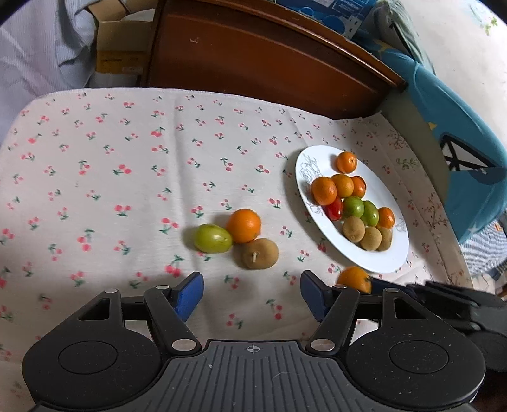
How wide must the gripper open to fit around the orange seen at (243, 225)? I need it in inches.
1.1 in
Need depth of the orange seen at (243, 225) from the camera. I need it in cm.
19.4 cm
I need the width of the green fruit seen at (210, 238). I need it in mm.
30 mm
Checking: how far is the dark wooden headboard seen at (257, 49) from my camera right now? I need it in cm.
30.9 cm
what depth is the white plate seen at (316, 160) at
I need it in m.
0.313 m
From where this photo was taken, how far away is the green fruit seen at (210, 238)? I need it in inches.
7.0 in
